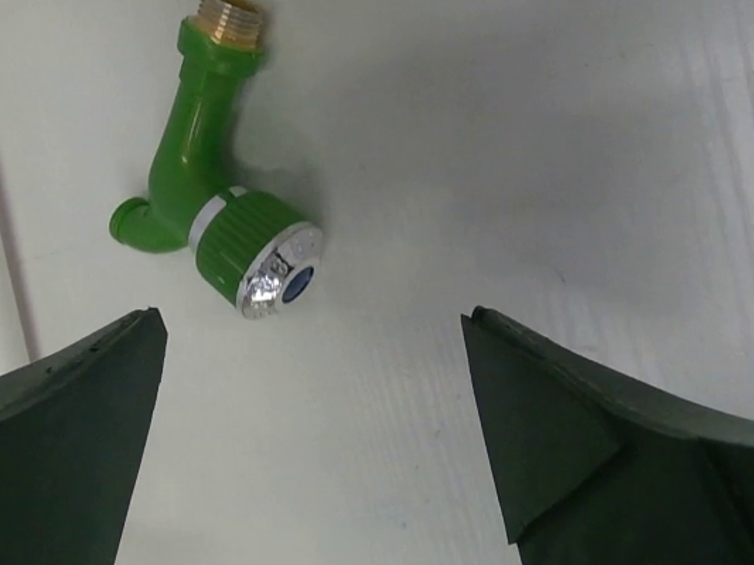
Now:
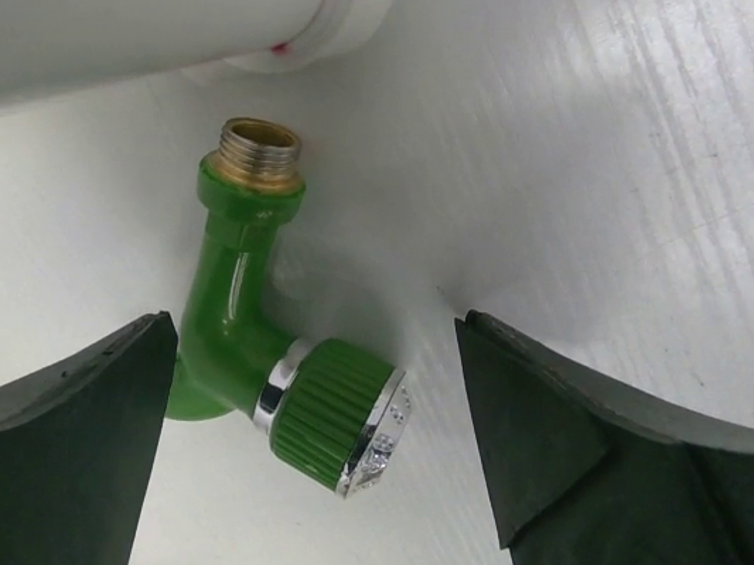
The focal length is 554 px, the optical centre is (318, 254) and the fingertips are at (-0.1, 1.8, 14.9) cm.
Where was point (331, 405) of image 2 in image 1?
[244, 231]
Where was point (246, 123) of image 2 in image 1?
out of view
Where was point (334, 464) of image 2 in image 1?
[235, 274]
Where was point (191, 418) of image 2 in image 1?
[155, 251]
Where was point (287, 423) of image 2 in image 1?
[208, 239]
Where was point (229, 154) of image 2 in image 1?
[204, 11]
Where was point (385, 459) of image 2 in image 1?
[280, 281]
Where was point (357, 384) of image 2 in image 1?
[267, 219]
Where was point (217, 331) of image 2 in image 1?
[176, 162]
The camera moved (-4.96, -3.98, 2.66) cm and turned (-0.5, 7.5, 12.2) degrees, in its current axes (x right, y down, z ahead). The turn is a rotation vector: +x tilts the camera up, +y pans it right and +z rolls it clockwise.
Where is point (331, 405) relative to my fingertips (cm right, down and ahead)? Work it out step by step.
In image 1: (244, 231)
Lens distortion: small
Corrected for the turn = (244, 231) rotated by (0.5, -7.5, -12.2) degrees = (165, 250)
Shift in x = 165 - 331 = -166 px
Pixels from centre = 165 - 318 = -153 px
Depth = (focal length * move right - pixels from centre * move ahead) / shift = (554 * (-4.96) - (-153) * 2.66) / (-166) = (-2747.84 - (-406.98)) / (-166) = -2340.86 / (-166) = 14.1 cm
Right of the camera = (x - centre x) * depth / focal length = (331 - 318) * 14.1 / 554 = 0.3 cm
Down from the camera = (y - centre y) * depth / focal length = (405 - 254) * 14.1 / 554 = 3.8 cm
From the fingertips = (right, down, depth) - fingertips = (0.3, 3.8, 14.1) - (-0.1, 1.8, 14.9) = (0.4, 2.0, -0.8) cm
Between the fingers? yes
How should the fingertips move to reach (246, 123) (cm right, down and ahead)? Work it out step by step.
In image 1: out of view, so can't triangulate
Depth ≈ 13.9 cm
Right of the camera = (x - centre x) * depth / focal length = (246 - 318) * 13.9 / 554 = -1.8 cm
Down from the camera = (y - centre y) * depth / focal length = (123 - 254) * 13.9 / 554 = -3.3 cm
From the fingertips = (right, down, depth) - fingertips = (-1.8, -3.3, 13.9) - (-0.1, 1.8, 14.9) = (-1.7, -5.1, -1.0) cm
Between the fingers? no
